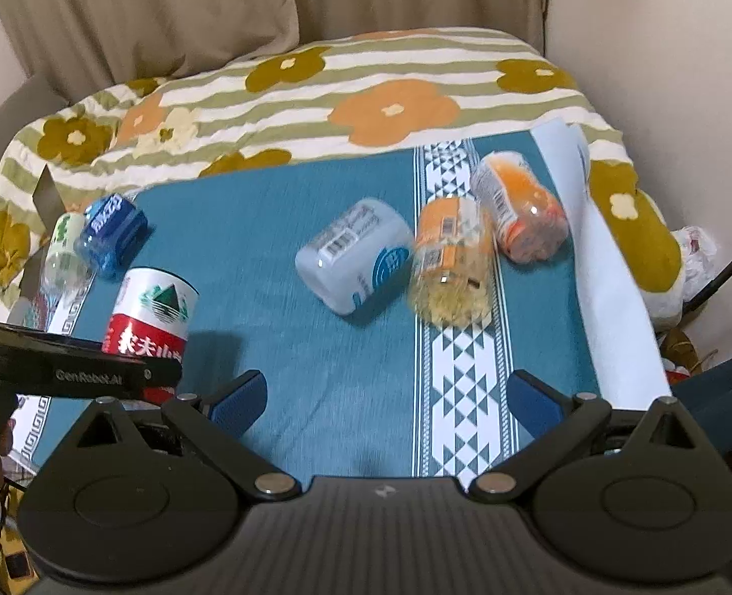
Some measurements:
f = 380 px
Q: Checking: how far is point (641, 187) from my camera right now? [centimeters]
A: About 69.3 cm from the camera.
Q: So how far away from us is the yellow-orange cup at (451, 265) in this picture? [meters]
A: The camera is 0.227 m from the yellow-orange cup at (451, 265).
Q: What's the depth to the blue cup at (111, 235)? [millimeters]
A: Looks like 336 mm.
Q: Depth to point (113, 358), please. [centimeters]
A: It's about 13.9 cm away.
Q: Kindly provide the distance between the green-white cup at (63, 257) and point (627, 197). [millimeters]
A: That's roughly 728 mm.
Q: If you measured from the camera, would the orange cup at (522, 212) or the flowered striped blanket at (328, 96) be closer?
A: The orange cup, I think.
